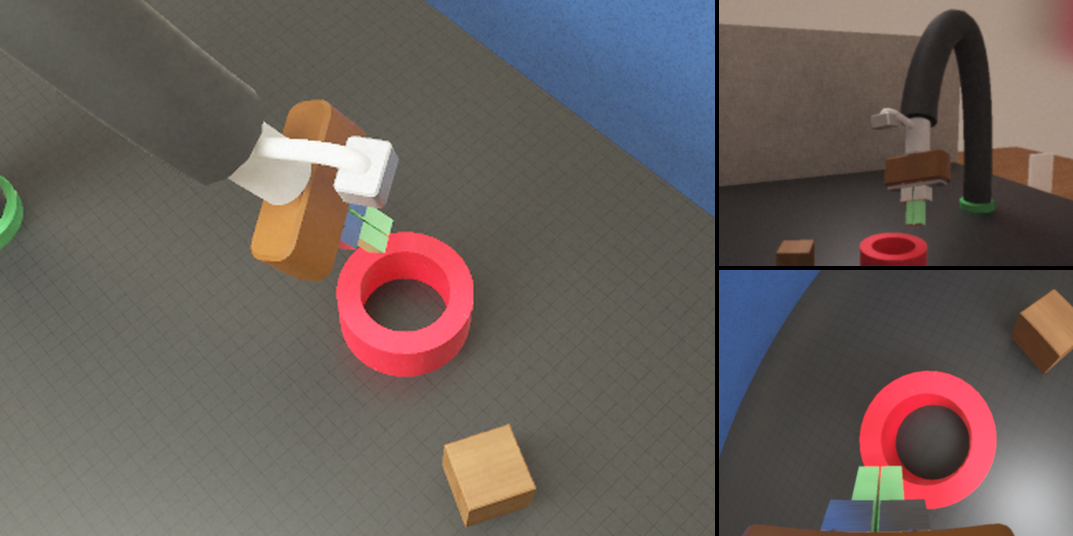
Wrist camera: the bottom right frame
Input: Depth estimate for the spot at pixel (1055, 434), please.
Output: About 208 mm.
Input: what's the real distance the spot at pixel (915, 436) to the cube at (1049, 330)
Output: About 166 mm.
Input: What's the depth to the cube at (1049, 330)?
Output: About 181 mm.
